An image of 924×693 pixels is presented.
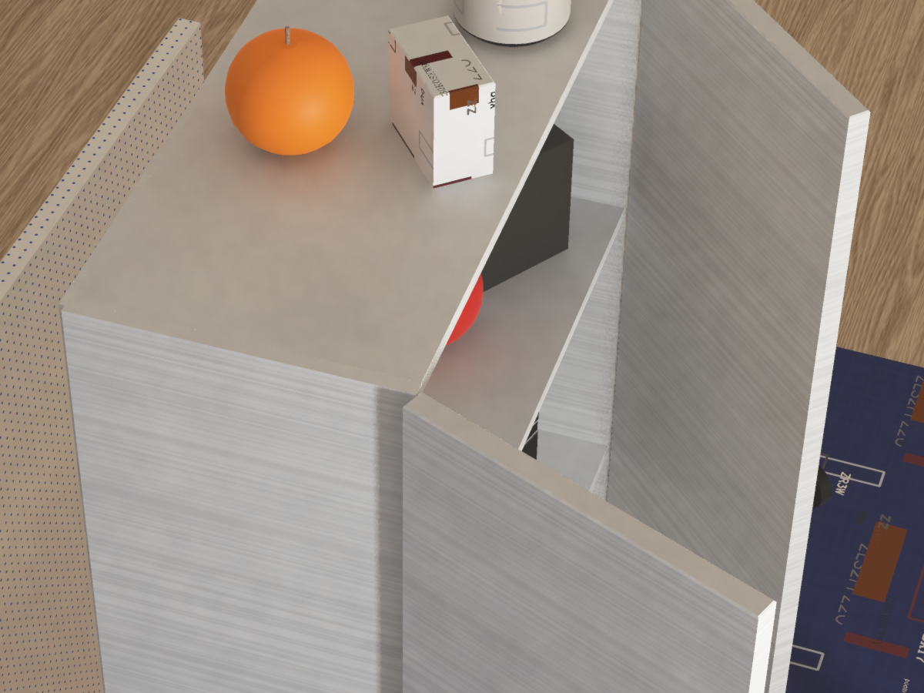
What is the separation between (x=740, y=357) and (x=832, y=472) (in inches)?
21.28

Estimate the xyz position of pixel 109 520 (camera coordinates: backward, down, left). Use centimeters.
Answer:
(-144.8, 9.2, 18.7)

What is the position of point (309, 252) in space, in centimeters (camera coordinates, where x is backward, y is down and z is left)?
(-138.8, -4.8, 7.7)

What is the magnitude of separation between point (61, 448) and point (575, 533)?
3.490 feet

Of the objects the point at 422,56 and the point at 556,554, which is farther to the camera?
the point at 422,56

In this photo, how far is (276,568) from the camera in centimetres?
143.0

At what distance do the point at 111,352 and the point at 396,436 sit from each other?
0.151 m

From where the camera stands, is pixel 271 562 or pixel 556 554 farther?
pixel 271 562

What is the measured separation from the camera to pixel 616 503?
6.326 feet

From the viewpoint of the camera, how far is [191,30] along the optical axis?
2.323 metres

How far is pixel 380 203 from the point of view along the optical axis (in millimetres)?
1417

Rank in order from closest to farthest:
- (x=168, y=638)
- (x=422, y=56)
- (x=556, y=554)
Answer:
(x=556, y=554) → (x=422, y=56) → (x=168, y=638)

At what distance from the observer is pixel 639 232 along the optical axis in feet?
5.755

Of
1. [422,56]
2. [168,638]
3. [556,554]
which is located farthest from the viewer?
[168,638]

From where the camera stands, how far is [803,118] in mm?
1519

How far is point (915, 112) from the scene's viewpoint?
12.563ft

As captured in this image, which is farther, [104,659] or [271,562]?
[104,659]

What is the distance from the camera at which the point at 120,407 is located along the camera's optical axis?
138.6 centimetres

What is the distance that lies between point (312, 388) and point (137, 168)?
3.203 ft

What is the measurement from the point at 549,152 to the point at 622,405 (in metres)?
0.269

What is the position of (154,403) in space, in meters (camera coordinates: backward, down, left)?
(-1.375, 0.029, 0.155)

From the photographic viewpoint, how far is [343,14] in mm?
1538

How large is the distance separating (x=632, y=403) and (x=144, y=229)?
0.539 meters
